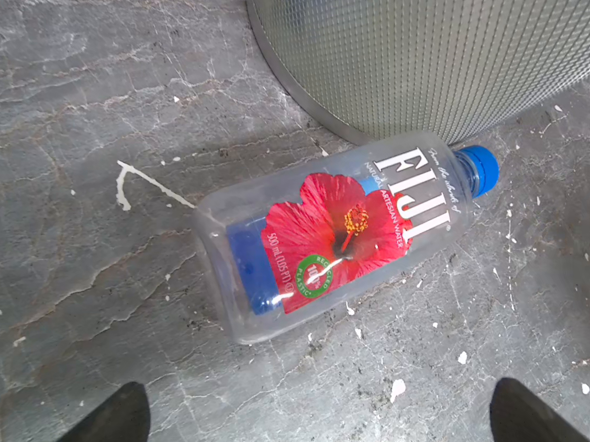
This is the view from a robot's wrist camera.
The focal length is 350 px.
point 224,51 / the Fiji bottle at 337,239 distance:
14.6 centimetres.
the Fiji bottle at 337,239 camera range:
14.3 centimetres.
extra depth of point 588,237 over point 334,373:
8.3 centimetres.
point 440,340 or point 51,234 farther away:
Point 440,340.
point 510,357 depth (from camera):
23.2 centimetres.
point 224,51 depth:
22.2 centimetres.
